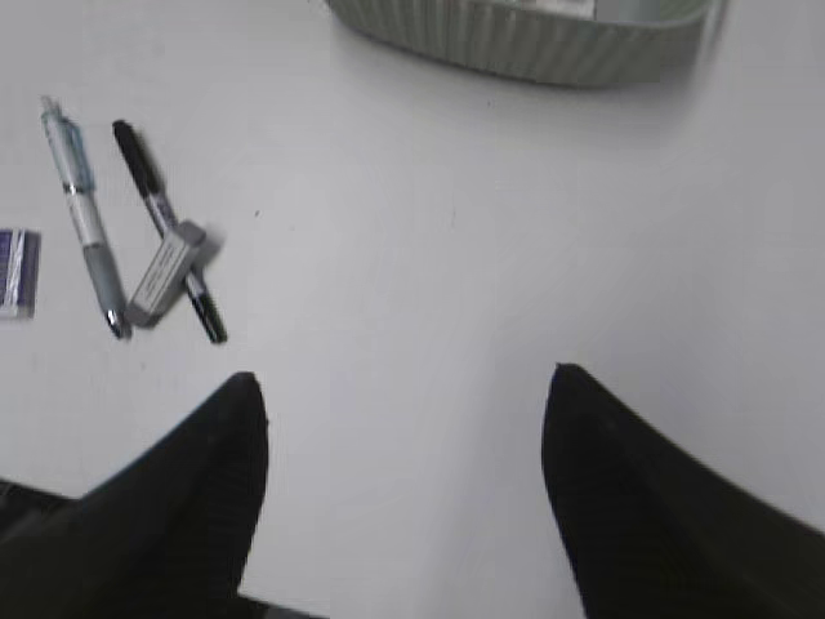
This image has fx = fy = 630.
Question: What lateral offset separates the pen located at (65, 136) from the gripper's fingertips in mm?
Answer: 181 mm left.

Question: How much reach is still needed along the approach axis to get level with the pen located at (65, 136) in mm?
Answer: About 251 mm.

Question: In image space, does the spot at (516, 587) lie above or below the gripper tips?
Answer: Below.

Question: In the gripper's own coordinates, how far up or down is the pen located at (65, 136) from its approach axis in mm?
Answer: 4 mm up.

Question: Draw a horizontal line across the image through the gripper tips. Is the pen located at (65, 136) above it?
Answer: Yes.

